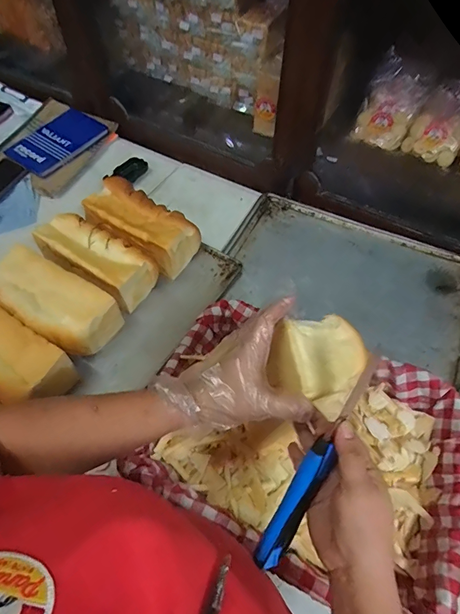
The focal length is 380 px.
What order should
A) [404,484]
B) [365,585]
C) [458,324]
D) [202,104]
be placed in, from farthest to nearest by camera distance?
1. [202,104]
2. [458,324]
3. [404,484]
4. [365,585]

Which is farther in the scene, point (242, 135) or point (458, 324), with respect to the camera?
point (242, 135)

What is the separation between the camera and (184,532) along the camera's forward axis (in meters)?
0.241

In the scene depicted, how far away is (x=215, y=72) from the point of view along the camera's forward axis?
83.0cm

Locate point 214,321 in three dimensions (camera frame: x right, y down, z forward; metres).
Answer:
(-0.025, 0.024, 0.610)

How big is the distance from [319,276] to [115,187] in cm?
43.3

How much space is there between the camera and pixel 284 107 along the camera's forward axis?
71.6cm

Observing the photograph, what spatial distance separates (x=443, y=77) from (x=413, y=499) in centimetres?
83.1

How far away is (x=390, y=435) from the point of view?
1.786ft

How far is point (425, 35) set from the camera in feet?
2.510

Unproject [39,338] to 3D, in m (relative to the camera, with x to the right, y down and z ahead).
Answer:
(-0.279, 0.046, 0.560)

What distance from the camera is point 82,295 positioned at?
59.9cm

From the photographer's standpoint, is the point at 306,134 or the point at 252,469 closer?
the point at 252,469

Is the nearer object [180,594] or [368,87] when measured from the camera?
[180,594]

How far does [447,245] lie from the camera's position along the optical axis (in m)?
0.754

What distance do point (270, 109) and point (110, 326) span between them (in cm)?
52.4

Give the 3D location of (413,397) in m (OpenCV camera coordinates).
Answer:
(0.265, 0.131, 0.553)

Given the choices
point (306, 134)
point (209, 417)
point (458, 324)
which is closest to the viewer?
point (209, 417)

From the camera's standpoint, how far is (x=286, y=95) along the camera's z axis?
2.295ft

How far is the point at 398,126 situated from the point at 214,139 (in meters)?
0.495

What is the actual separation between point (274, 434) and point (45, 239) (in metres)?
0.497

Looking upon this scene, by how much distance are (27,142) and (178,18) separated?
0.424 m

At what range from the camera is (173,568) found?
216mm
